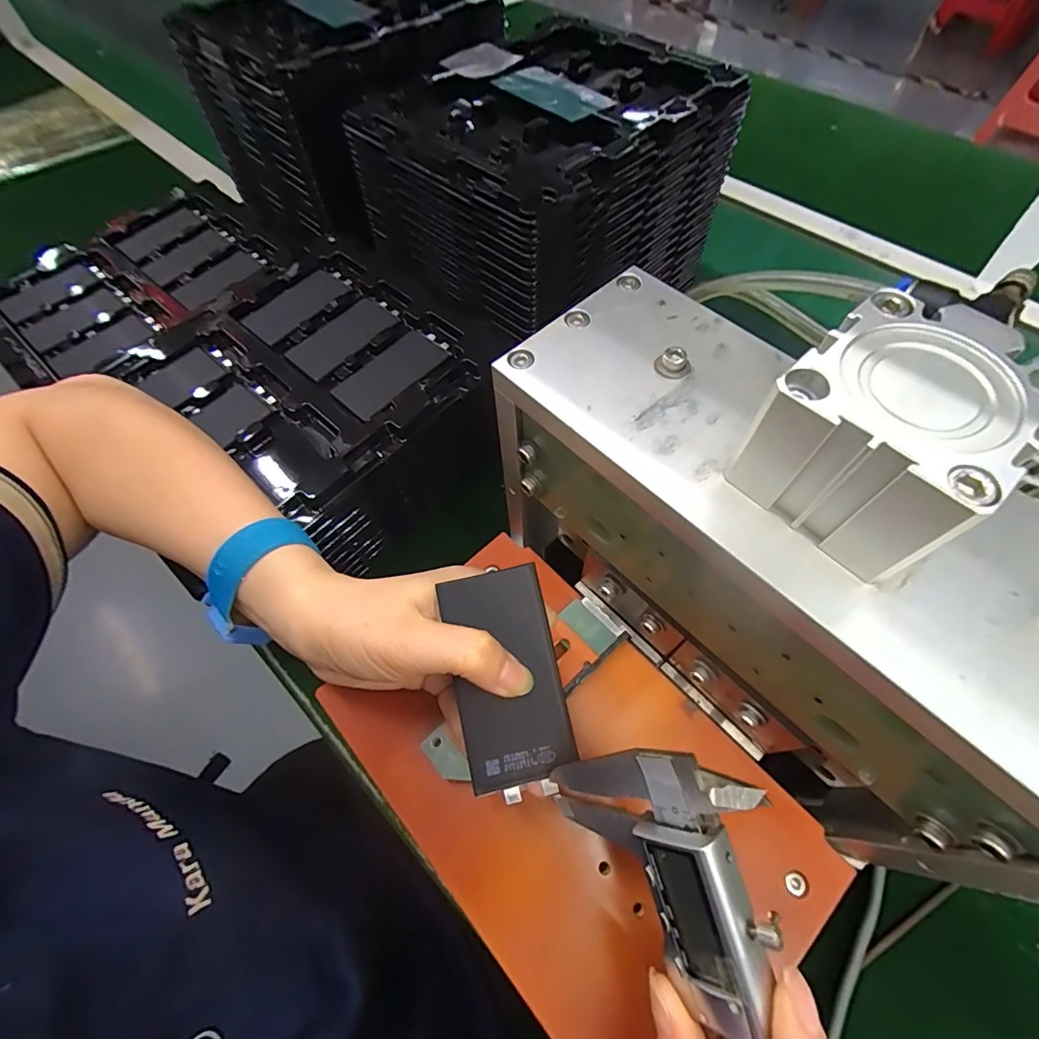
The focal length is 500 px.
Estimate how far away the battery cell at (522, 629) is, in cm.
20.7
